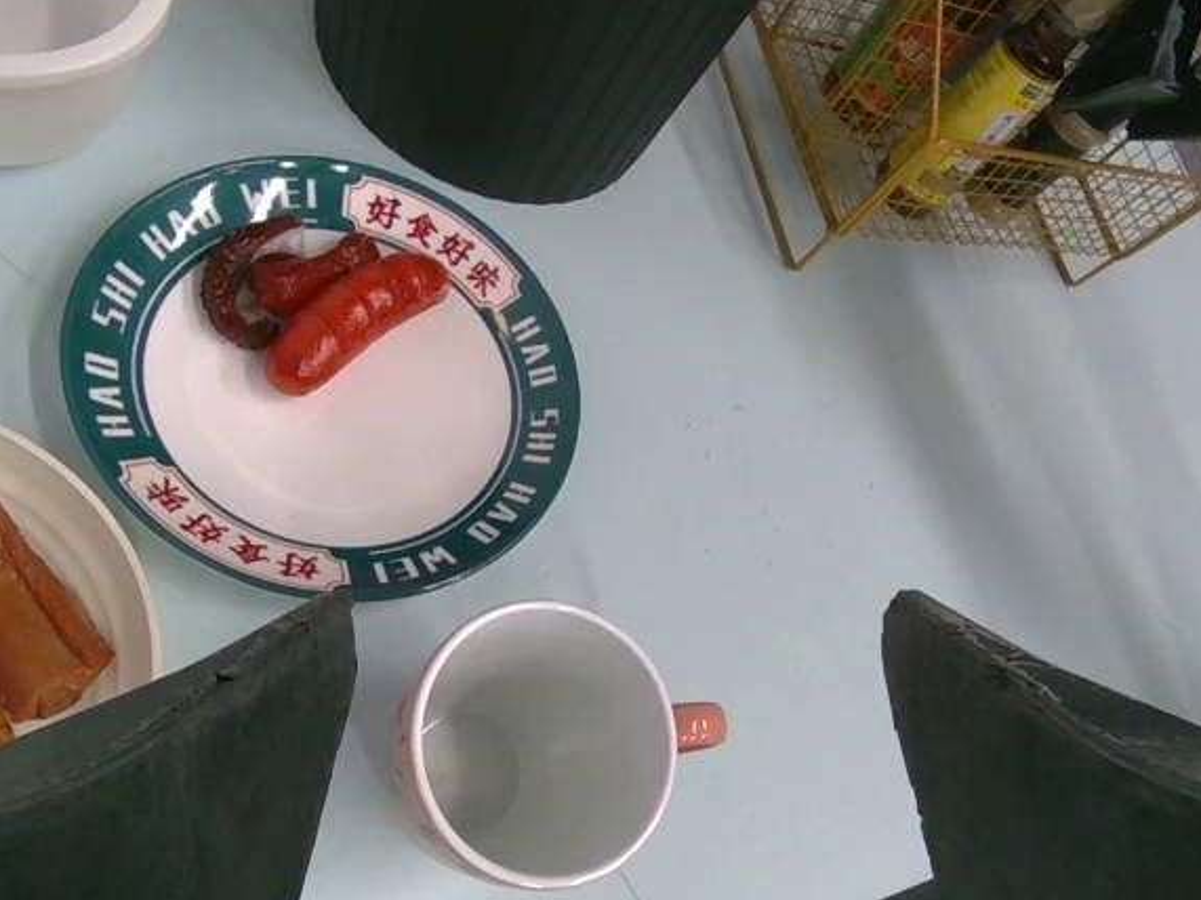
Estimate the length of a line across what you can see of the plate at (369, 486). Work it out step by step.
True span ≈ 19.8 cm
Edges: (64, 378), (575, 378)
Span in pixels = 575 - 64 = 511 px
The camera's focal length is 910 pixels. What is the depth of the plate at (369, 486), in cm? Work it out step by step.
Distance from the camera = focal length · true span / span in pixels = 910 · 19.8 / 511 = 35.3 cm
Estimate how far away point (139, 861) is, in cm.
8.3
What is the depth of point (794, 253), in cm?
53.2
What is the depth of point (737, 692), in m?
0.411
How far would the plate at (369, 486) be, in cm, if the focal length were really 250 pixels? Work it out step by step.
Distance from the camera = focal length · true span / span in pixels = 250 · 19.8 / 511 = 9.7 cm
